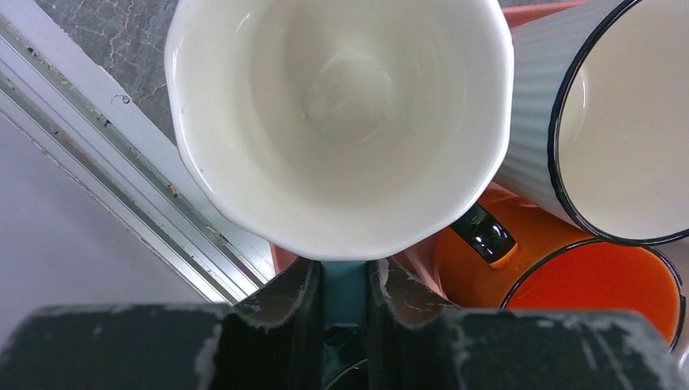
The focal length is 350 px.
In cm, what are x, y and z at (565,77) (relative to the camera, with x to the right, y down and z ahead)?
(6.5, -3.6, 10.5)

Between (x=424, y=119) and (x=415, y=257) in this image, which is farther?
(x=415, y=257)

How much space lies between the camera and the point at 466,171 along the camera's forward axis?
0.303ft

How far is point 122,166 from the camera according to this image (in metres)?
0.214

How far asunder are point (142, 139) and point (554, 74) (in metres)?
0.202

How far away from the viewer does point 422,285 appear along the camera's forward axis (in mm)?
91

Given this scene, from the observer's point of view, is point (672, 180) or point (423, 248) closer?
point (672, 180)

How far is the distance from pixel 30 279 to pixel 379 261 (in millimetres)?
266

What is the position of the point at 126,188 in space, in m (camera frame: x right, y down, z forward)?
(-0.144, -0.005, 0.225)

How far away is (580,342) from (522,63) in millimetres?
123

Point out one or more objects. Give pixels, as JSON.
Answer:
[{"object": "light blue cup", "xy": [341, 123]}]

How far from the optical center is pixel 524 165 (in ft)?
0.408

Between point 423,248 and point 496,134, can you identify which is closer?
point 496,134

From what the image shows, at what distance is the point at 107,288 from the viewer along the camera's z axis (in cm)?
24.5

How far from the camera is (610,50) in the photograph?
18.2cm

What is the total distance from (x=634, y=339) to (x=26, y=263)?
320 millimetres

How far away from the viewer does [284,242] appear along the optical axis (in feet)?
0.306

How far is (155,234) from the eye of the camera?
24.5 centimetres
